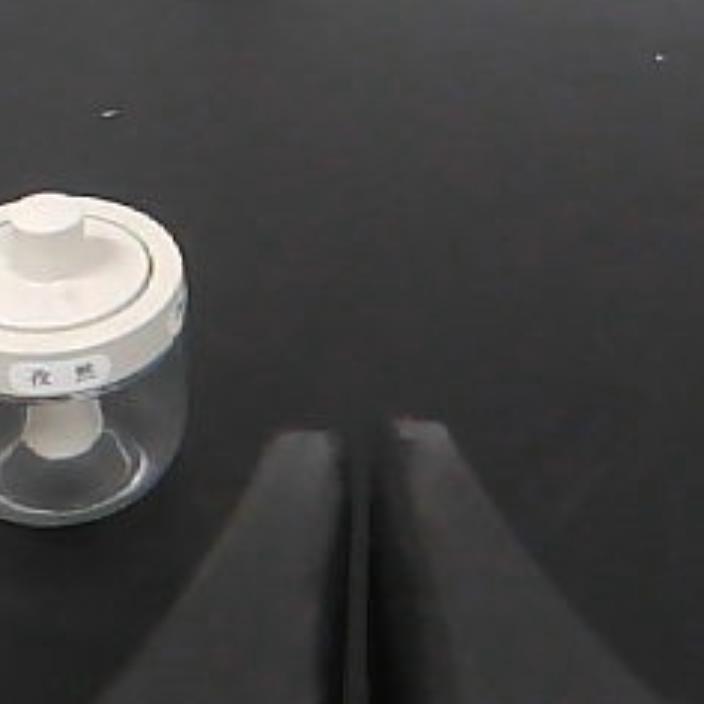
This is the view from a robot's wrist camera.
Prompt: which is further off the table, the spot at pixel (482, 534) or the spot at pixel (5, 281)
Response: The spot at pixel (482, 534)

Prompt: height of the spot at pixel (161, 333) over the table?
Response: 2.9 inches

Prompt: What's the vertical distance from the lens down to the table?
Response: 14.0 inches

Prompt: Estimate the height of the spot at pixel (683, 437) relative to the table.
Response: 0.0 inches

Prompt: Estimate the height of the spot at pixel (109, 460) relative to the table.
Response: 1.3 inches

